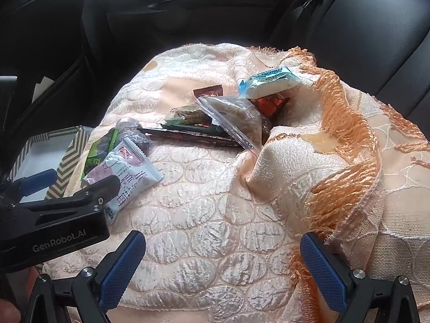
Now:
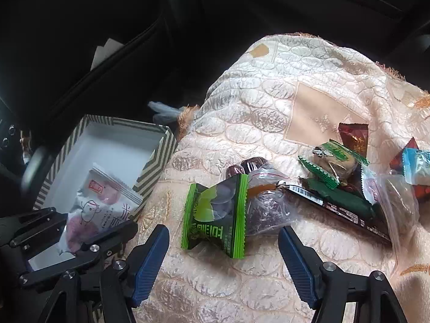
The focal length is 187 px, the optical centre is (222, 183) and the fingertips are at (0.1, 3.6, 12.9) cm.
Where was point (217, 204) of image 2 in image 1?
[100, 147]
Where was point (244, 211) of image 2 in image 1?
[112, 147]
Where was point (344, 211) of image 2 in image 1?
[186, 131]
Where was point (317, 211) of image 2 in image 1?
[170, 140]
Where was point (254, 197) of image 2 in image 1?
[118, 136]
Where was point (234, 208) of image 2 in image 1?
[108, 147]
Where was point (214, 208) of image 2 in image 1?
[97, 149]
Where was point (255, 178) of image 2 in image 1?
[121, 127]
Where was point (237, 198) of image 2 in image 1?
[110, 142]
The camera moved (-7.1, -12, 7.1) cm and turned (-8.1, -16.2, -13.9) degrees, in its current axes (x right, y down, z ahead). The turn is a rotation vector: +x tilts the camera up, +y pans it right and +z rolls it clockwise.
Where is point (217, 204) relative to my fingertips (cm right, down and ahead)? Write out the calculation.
In image 1: (100, 147)
Lens distortion: too large to triangulate
Depth ≈ 13.8 cm
Right of the camera = (x − centre x) × depth ÷ focal length = (217 − 222) × 13.8 ÷ 187 = -0.4 cm
Down from the camera = (y − centre y) × depth ÷ focal length = (204 − 183) × 13.8 ÷ 187 = 1.5 cm
Offset = (right, down, depth) − fingertips = (-0.4, 1.5, 13.8) − (0.1, 3.6, 12.9) = (-0.5, -2.1, 0.9) cm
Between the fingers? maybe
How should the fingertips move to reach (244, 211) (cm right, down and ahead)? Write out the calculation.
In image 1: (112, 147)
Lens distortion: too large to triangulate
Depth ≈ 12.9 cm
Right of the camera = (x − centre x) × depth ÷ focal length = (244 − 222) × 12.9 ÷ 187 = 1.5 cm
Down from the camera = (y − centre y) × depth ÷ focal length = (211 − 183) × 12.9 ÷ 187 = 1.9 cm
Offset = (right, down, depth) − fingertips = (1.5, 1.9, 12.9) − (0.1, 3.6, 12.9) = (1.4, -1.7, 0.0) cm
Between the fingers? maybe
